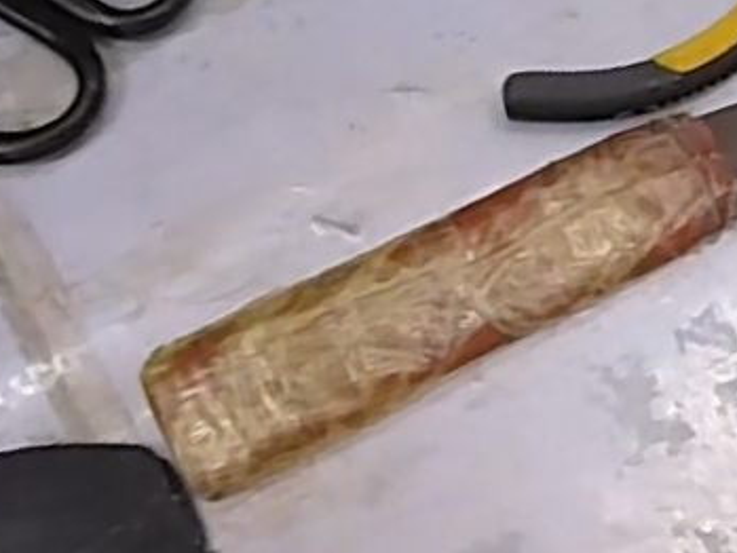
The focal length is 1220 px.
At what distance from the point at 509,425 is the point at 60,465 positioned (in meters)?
0.116

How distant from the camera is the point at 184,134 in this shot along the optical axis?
1.131 ft

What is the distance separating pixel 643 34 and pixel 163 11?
13.6cm

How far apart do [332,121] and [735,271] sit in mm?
118

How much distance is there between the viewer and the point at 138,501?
1.041 feet

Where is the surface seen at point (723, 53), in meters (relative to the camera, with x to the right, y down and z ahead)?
(0.095, -0.060, 0.323)

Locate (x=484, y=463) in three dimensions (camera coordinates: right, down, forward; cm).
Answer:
(3.0, 4.9, 31.8)

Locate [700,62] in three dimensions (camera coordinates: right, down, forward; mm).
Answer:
(89, -57, 323)

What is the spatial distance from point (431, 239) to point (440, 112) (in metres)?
0.043

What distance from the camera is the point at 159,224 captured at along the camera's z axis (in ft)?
1.117

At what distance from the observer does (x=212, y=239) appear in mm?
339

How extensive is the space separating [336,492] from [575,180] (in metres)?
0.102

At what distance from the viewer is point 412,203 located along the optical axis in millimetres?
334

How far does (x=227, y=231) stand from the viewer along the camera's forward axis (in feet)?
1.111

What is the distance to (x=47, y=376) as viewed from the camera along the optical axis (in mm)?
331

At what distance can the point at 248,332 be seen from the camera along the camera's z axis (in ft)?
1.025

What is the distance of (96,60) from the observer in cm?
34.3
